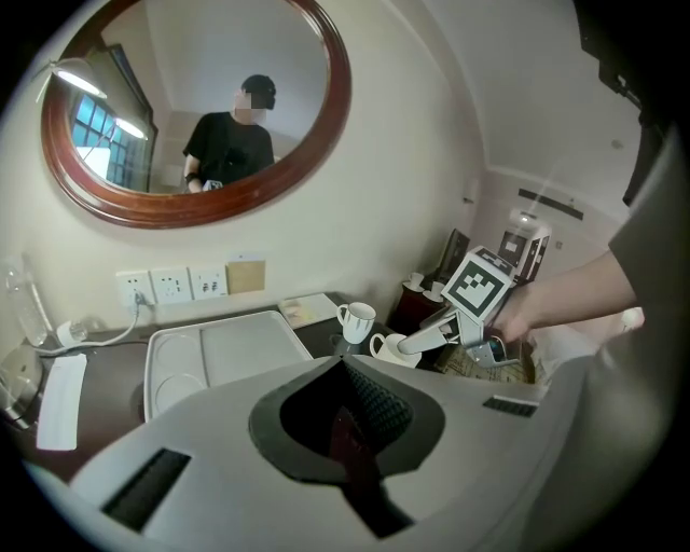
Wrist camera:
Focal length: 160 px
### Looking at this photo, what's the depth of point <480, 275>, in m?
0.158

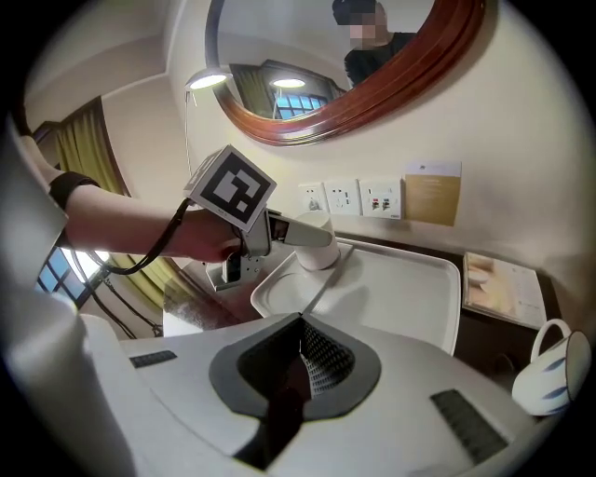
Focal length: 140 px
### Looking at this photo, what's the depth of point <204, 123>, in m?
0.557

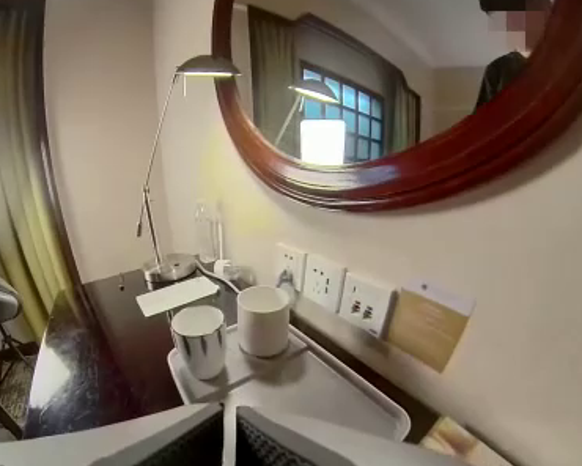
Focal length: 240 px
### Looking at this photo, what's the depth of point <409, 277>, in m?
0.333

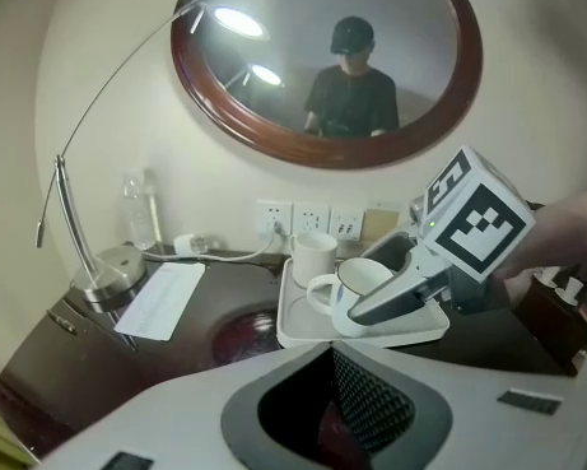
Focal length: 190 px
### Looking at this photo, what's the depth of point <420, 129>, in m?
0.374

